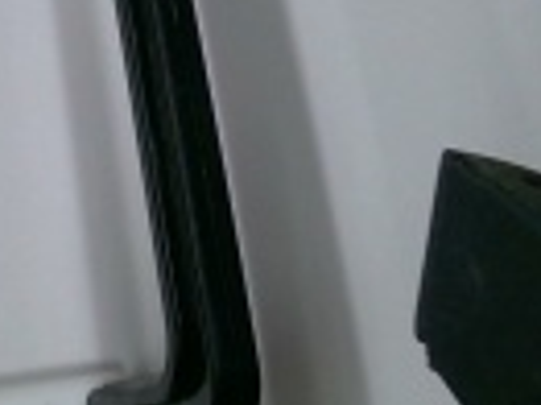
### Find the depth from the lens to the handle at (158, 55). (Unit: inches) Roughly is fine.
5 in.

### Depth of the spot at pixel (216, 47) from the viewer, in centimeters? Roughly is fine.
16 cm.

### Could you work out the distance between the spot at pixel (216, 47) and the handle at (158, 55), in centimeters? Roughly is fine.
4 cm.

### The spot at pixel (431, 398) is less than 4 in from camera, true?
No.

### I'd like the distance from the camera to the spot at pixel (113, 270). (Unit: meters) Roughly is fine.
0.15 m.

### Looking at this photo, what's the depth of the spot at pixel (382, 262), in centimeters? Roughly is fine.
15 cm.

